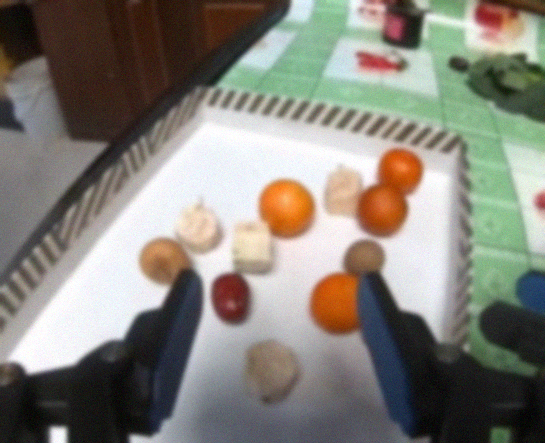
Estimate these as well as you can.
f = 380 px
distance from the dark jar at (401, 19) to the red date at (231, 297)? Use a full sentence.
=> Between the dark jar at (401, 19) and the red date at (231, 297), the distance is 17.5 inches.
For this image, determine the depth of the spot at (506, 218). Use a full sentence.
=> In this image, the depth of the spot at (506, 218) is roughly 9.7 inches.
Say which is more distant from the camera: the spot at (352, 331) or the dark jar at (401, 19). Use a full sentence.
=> Measured from the camera, the farther of the spot at (352, 331) and the dark jar at (401, 19) is the dark jar at (401, 19).
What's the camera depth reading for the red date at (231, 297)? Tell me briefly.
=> The depth of the red date at (231, 297) is 7.4 inches.
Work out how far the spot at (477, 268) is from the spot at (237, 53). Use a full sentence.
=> The distance of the spot at (477, 268) from the spot at (237, 53) is about 14.3 inches.
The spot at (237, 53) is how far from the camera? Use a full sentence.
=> The distance from the camera to the spot at (237, 53) is 16.9 inches.
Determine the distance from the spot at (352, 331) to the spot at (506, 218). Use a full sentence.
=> In the real scene, the spot at (352, 331) and the spot at (506, 218) are separated by 6.2 inches, point to point.
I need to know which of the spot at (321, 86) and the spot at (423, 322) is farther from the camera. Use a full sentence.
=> Between the spot at (423, 322) and the spot at (321, 86), the one that lies farther from the camera is the spot at (321, 86).
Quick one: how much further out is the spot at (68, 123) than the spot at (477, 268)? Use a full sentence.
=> Compared with the spot at (477, 268), the spot at (68, 123) is farther from the lens by 52.7 inches.
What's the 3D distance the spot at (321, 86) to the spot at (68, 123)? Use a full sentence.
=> The direct distance between the spot at (321, 86) and the spot at (68, 123) works out to 62.3 inches.
